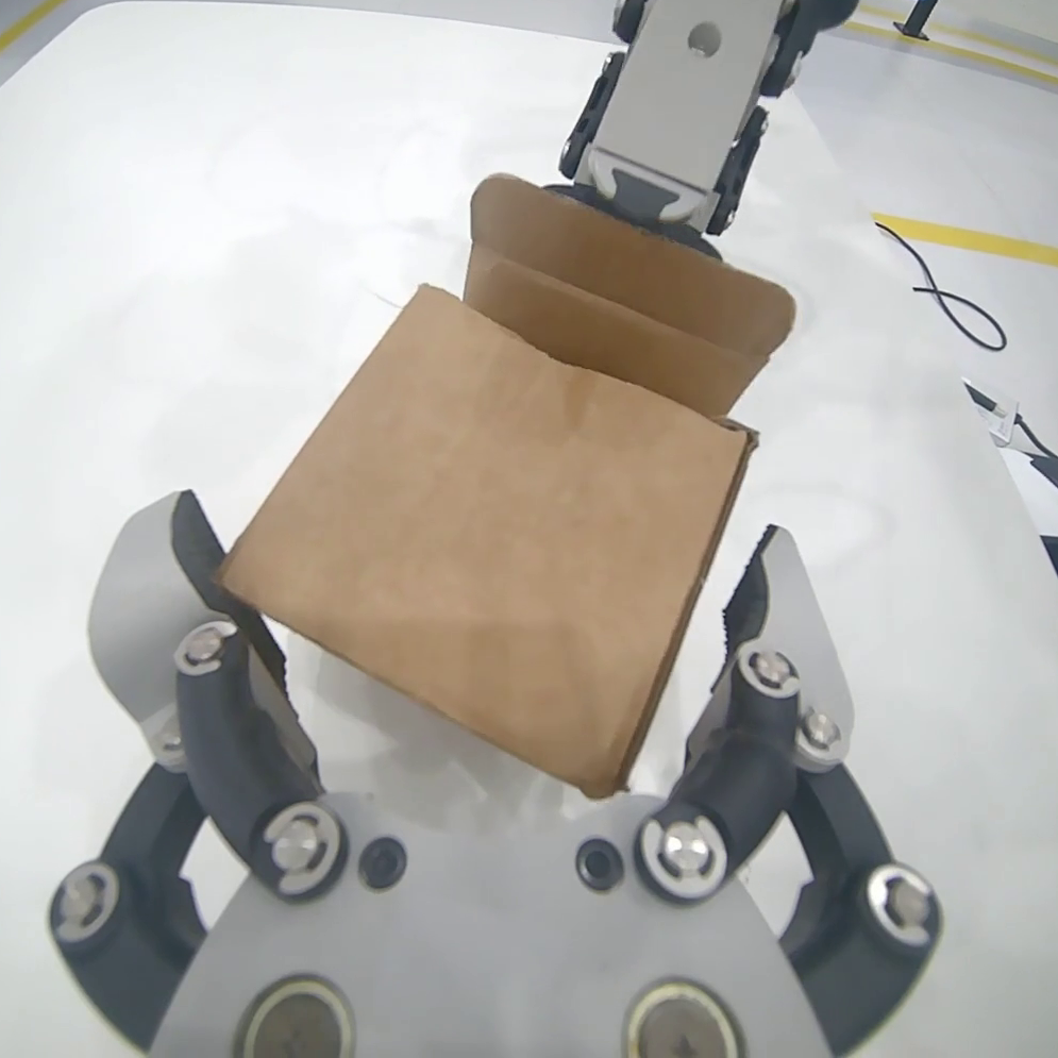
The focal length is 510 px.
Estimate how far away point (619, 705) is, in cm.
9.5
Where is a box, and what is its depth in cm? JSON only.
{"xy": [498, 525], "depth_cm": 10.6}
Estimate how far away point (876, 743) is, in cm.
16.4
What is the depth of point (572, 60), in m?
0.379
